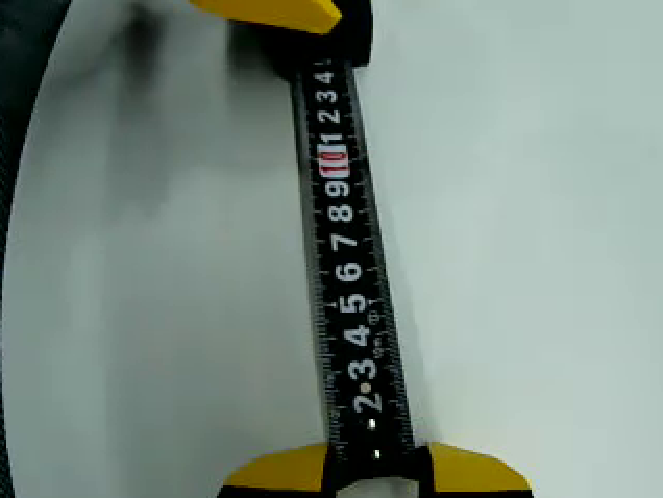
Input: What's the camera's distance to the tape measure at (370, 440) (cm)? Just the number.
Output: 10.5
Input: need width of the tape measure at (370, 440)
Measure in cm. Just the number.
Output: 2.1
